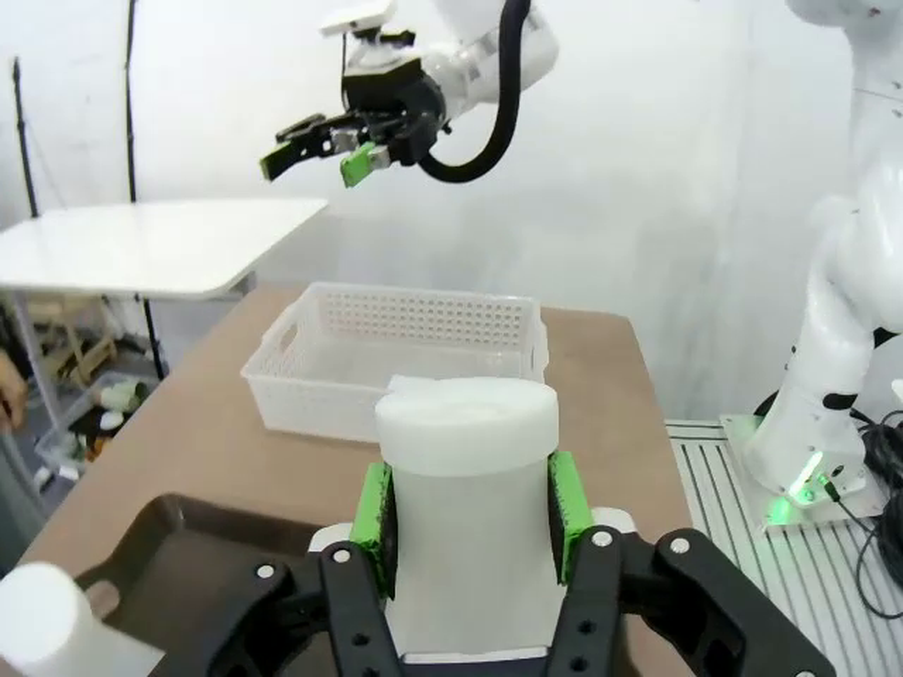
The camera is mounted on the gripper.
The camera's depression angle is 31°.
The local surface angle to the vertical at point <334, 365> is 89°.
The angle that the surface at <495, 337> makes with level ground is 88°.
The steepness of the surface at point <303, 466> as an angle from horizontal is 0°.
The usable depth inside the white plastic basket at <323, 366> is 0.07 meters.
